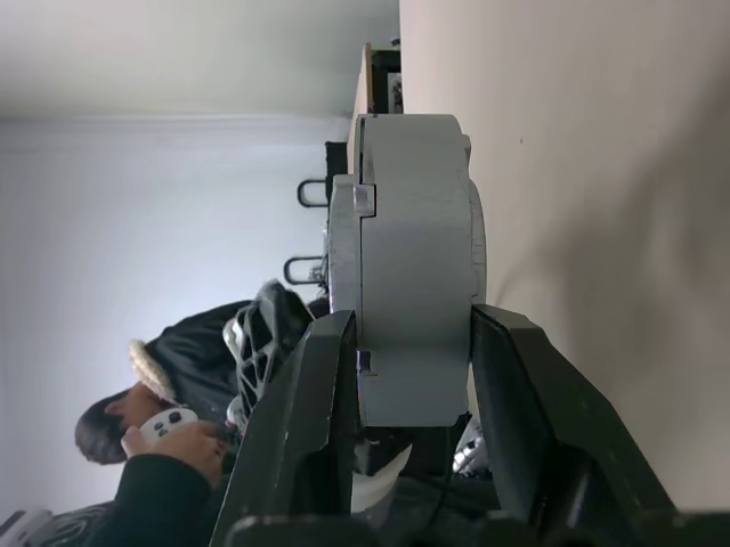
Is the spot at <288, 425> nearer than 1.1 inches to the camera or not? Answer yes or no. No
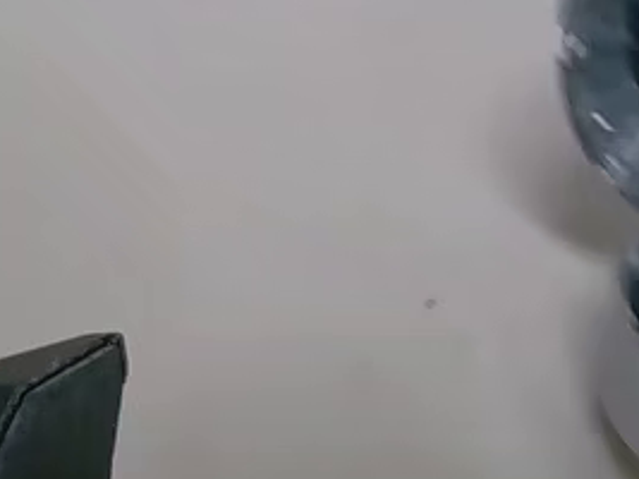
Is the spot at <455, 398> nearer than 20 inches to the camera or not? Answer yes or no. Yes
